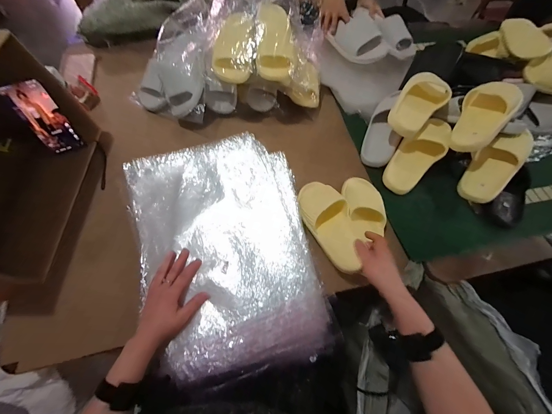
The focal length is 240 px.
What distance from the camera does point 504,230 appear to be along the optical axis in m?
0.596

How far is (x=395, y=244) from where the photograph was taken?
1.867 feet

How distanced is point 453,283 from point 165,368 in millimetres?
646

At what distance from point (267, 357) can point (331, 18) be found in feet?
3.305

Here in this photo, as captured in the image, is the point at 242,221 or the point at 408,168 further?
the point at 408,168

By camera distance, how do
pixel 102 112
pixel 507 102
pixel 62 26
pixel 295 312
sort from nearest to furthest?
pixel 295 312 < pixel 507 102 < pixel 102 112 < pixel 62 26

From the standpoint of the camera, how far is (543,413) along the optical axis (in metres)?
0.468

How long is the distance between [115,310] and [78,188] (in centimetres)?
30.0

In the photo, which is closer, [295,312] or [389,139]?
[295,312]

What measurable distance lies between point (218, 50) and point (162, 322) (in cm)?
64.0

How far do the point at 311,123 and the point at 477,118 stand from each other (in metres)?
0.426

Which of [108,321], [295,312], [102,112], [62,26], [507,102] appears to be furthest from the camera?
[62,26]

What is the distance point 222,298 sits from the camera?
1.537ft

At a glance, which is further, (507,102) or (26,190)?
(507,102)

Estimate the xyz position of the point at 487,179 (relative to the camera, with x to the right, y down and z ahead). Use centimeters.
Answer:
(53.8, -6.9, 59.8)

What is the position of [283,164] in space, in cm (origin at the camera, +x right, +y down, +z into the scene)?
(1.7, -10.4, 58.1)

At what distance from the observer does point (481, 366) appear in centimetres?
53.9

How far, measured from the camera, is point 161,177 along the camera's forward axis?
519 mm

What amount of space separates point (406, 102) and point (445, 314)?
0.532 m

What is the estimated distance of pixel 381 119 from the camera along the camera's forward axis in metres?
0.689

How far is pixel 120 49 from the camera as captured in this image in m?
0.853

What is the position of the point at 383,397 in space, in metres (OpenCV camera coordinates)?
(0.226, 0.402, 0.496)

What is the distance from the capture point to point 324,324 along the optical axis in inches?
18.26
